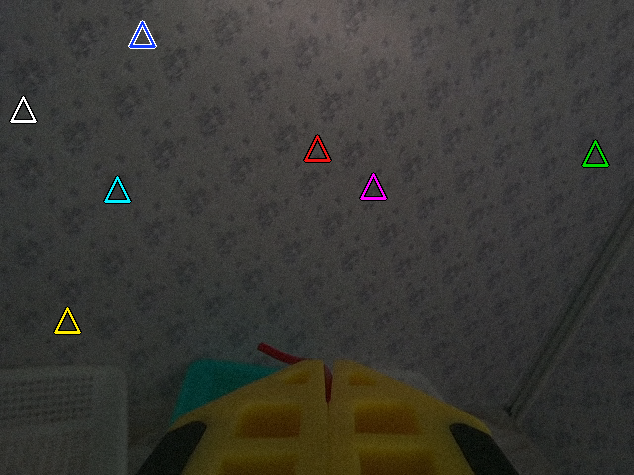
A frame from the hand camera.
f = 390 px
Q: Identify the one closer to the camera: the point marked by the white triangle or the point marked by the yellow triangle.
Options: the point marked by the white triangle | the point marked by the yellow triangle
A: the point marked by the white triangle
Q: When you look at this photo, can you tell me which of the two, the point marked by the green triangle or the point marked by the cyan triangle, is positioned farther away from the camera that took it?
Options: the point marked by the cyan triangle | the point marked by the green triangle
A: the point marked by the green triangle
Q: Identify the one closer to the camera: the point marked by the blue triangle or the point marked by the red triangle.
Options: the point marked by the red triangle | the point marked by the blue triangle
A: the point marked by the blue triangle
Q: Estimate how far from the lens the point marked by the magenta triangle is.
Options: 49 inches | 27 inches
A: 27 inches
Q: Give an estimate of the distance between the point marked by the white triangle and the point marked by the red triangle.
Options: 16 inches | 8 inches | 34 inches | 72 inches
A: 16 inches
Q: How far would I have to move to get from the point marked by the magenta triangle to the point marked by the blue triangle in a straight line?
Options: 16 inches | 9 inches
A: 16 inches
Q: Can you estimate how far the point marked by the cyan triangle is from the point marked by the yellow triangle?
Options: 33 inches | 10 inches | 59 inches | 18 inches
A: 10 inches
